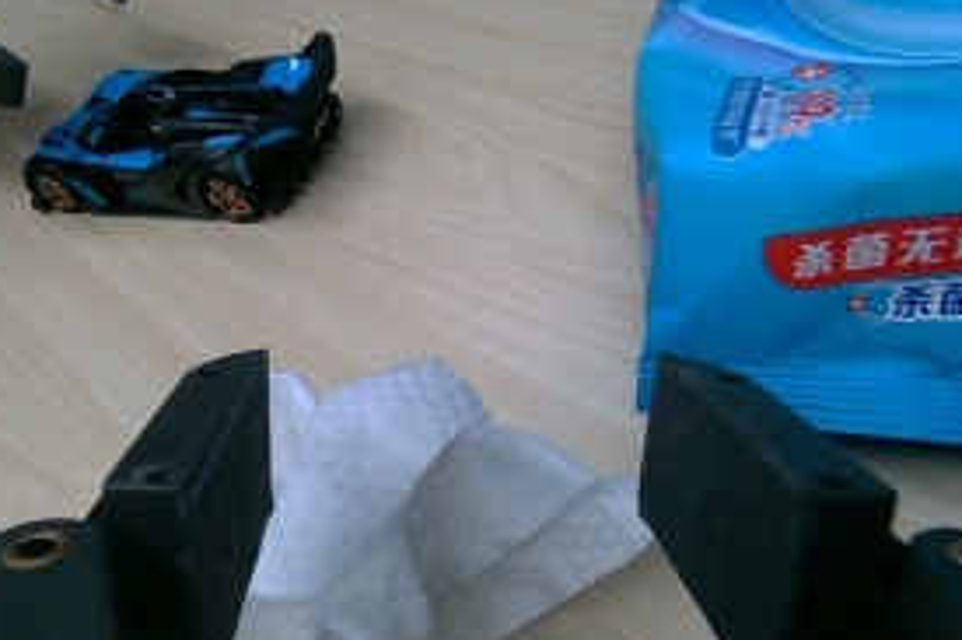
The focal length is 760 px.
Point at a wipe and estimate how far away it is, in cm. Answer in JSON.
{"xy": [883, 183], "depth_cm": 12.5}
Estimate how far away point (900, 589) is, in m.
0.065
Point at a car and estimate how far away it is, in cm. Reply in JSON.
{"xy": [197, 145], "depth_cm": 26.6}
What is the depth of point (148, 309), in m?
0.257
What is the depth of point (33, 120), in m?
0.385
